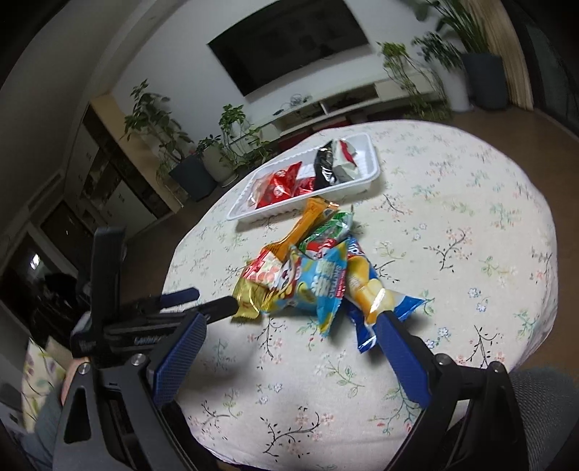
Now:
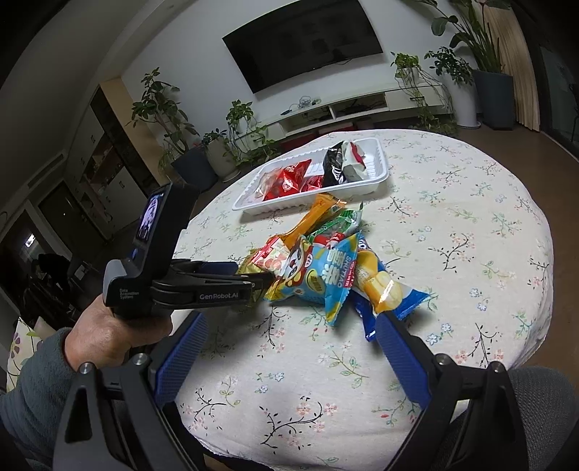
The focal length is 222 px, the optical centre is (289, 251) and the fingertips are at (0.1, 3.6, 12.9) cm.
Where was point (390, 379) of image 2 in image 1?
[385, 388]
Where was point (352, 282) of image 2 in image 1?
[343, 292]
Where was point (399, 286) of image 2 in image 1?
[391, 294]
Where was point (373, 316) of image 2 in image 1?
[365, 326]
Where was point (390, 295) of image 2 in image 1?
[381, 304]
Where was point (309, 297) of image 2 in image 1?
[304, 307]
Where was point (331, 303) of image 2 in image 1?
[323, 315]
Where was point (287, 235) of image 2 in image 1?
[280, 244]
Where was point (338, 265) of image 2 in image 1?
[328, 276]
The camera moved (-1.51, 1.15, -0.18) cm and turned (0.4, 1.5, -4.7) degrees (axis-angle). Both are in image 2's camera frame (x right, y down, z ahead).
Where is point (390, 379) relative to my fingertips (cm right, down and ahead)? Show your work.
In image 1: (385, 388)
Lens distortion: too large to triangulate
Depth ≈ 12.8 cm
Right of the camera ≈ 7.2 cm
Down from the camera ≈ 9.1 cm
From the fingertips = (right, down, depth) − fingertips = (7.2, 9.1, 12.8) − (0.1, 3.6, 12.9) = (7.1, 5.5, -0.1) cm
Would closing now pinch that exact spot? no
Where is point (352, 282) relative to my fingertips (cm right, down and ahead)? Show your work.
In image 1: (343, 292)
Lens distortion: small
Without the rotation = (343, 292) rotated by (-0.4, -1.5, 4.7) degrees = (333, 297)
Disparity in x = 333 − 352 = -19 px
Pixels from centre = 333 − 289 = 44 px
Depth = (focal length × move right − pixels from centre × move ahead) ÷ disparity = (222 × (-1.51) − 44 × (-0.18)) ÷ (-19) = (-335.22 − (-7.92)) ÷ (-19) = -327.3 ÷ (-19) = 17.2 cm
Right of the camera = (x − centre x) × depth ÷ focal length = (352 − 289) × 17.2 ÷ 222 = 4.9 cm
Down from the camera = (y − centre y) × depth ÷ focal length = (282 − 251) × 17.2 ÷ 222 = 2.4 cm
From the fingertips = (right, down, depth) − fingertips = (4.9, 2.4, 17.2) − (0.1, 3.6, 12.9) = (4.8, -1.2, 4.3) cm
Would closing now pinch that exact spot? no
